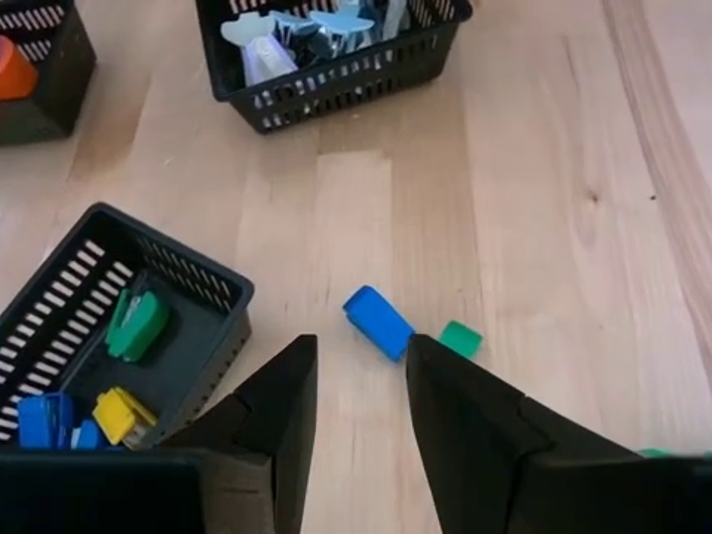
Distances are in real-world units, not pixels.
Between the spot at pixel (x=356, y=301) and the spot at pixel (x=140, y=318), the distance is 12.1 centimetres.
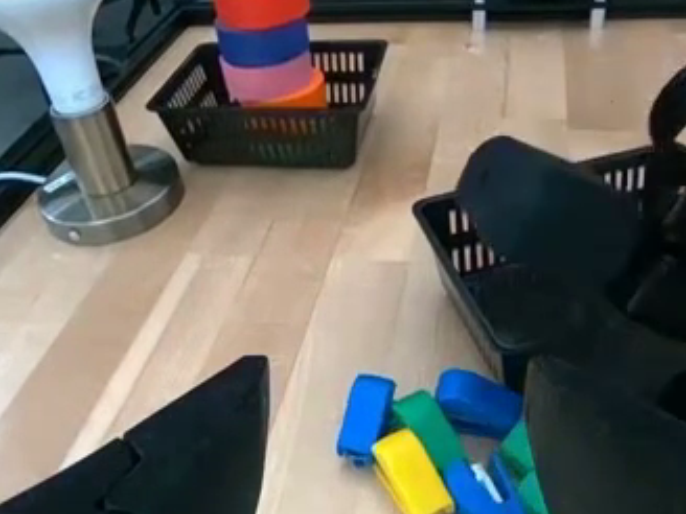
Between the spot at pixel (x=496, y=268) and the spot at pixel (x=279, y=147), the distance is 18.5 centimetres.
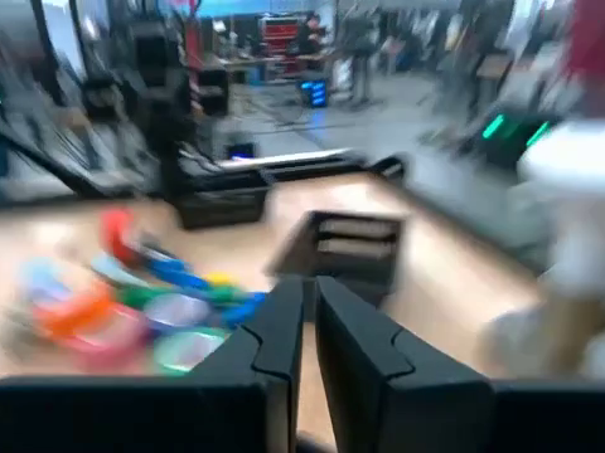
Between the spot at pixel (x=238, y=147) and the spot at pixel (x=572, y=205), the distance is 259.9 centimetres.
